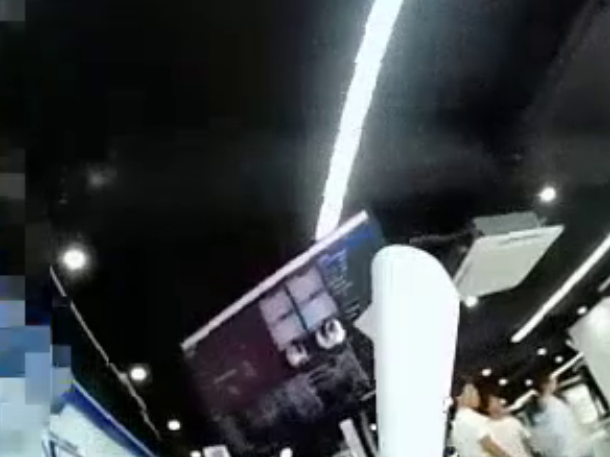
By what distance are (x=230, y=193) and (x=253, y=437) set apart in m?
1.957

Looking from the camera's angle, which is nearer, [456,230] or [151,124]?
[151,124]

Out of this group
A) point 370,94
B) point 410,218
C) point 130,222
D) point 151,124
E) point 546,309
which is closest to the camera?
point 370,94

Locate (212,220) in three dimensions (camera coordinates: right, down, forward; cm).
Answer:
(-61.5, -6.1, 286.0)

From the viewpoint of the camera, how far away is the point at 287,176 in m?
2.718

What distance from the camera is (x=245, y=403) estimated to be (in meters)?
0.955

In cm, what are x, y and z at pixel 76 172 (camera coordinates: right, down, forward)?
(-137.3, -35.1, 234.8)

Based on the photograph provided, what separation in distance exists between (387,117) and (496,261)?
1.576 meters

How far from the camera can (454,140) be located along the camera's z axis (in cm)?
266.9

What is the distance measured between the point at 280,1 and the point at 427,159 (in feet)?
4.609

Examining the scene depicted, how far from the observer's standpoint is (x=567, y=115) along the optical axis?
103.04 inches

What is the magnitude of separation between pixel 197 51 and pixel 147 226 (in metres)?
1.215

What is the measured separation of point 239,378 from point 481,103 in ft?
7.353

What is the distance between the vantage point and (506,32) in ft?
6.923

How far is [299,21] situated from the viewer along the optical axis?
200.8 centimetres

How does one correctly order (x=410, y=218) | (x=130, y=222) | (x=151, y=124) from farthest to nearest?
1. (x=410, y=218)
2. (x=130, y=222)
3. (x=151, y=124)

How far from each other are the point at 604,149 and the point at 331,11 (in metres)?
2.491

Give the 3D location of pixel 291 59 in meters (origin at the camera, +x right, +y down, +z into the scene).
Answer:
(-0.102, -0.866, 2.157)

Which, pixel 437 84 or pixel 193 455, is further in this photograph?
pixel 193 455

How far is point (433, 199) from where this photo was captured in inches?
119.39

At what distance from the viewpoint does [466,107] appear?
8.164ft

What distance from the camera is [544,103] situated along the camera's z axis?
2.516m

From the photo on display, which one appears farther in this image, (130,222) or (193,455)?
(193,455)
